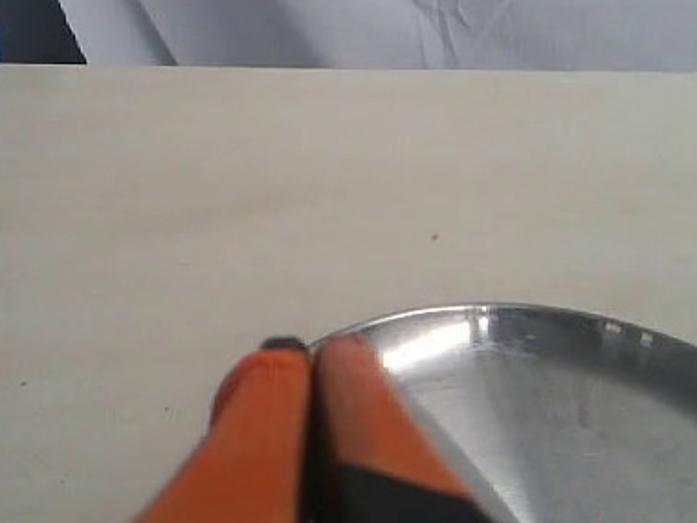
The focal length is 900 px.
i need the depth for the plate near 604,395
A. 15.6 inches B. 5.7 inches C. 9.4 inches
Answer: A
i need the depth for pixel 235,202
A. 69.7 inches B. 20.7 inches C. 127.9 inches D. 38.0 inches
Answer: B
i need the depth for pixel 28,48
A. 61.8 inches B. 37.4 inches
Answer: B
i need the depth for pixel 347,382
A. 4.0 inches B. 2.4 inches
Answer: A
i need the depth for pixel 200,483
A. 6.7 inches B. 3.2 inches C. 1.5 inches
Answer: B
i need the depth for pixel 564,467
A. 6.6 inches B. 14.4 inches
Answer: B
